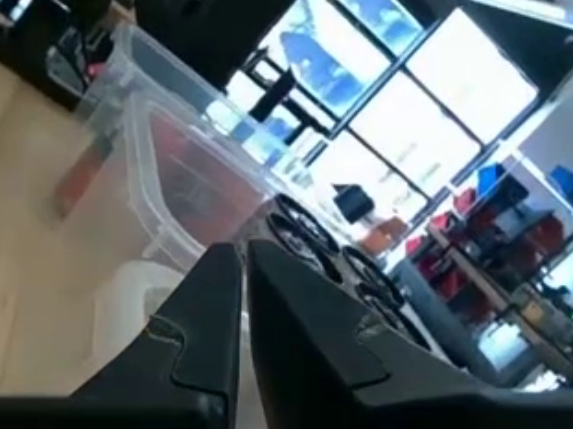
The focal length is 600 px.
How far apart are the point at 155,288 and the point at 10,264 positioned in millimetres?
211

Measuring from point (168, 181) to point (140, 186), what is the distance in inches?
5.78

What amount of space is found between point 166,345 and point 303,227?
0.958 feet

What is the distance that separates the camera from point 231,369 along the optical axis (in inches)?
2.59

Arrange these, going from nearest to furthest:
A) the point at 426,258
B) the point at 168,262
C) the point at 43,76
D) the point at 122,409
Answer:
the point at 122,409 → the point at 168,262 → the point at 43,76 → the point at 426,258

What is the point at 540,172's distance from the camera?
5.24m

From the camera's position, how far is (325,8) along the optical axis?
16.328 ft

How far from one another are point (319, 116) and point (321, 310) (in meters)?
5.10

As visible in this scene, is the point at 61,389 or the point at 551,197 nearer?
the point at 61,389

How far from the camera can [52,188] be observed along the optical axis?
52.2 cm

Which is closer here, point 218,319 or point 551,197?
point 218,319

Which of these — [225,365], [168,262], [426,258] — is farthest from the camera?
[426,258]

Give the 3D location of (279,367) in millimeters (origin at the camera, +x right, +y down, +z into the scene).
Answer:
(-1, 21, 87)

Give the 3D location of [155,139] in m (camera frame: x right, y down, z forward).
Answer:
(-0.085, -0.049, 0.380)

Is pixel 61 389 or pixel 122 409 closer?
pixel 122 409

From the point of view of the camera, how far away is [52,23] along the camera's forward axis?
26.14 inches

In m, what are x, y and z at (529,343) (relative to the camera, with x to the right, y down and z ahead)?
(1.126, 0.602, 3.090)

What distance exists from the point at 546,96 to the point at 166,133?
5751 mm

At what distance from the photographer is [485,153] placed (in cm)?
553.3

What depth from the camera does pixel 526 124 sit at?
549.5cm

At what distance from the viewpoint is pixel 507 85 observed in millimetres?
5430

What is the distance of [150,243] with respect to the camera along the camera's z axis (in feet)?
0.77
